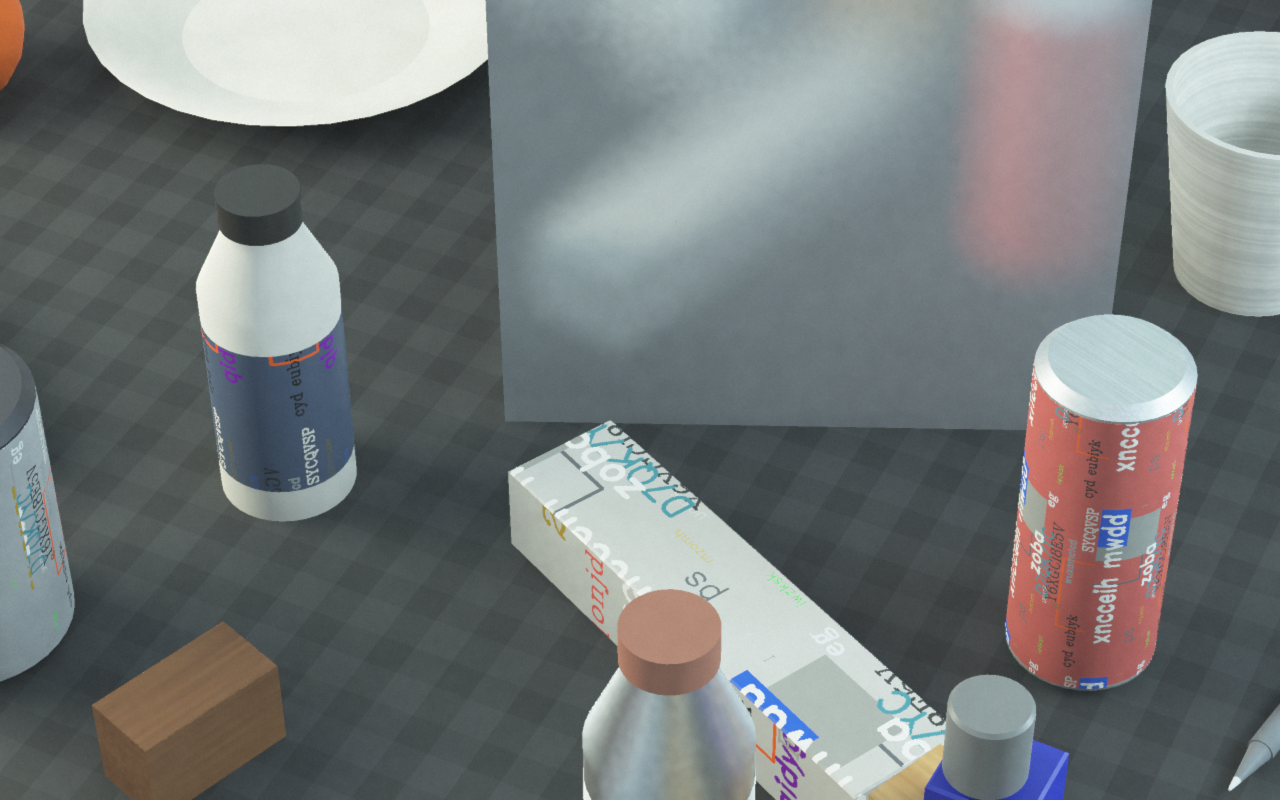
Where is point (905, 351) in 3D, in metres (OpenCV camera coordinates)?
(0.100, -0.018, 1.130)

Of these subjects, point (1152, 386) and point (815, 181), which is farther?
point (815, 181)

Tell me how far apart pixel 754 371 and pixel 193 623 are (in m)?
0.231

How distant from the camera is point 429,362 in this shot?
1186 millimetres

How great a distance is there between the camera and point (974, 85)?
104.8cm

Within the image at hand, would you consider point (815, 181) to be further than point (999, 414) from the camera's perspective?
No

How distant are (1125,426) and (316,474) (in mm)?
311

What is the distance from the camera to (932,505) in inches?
44.22

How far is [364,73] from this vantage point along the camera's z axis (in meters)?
1.326

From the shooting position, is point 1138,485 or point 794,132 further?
point 794,132

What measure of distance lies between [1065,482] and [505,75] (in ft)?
0.796

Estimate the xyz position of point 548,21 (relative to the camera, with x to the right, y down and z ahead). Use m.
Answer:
(-0.032, -0.131, 1.036)

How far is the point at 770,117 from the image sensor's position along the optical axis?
106.0cm

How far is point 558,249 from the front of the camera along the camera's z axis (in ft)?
3.617

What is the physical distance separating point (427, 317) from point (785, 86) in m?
0.221

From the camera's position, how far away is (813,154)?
3.511 feet

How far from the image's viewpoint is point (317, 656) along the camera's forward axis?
3.500 ft
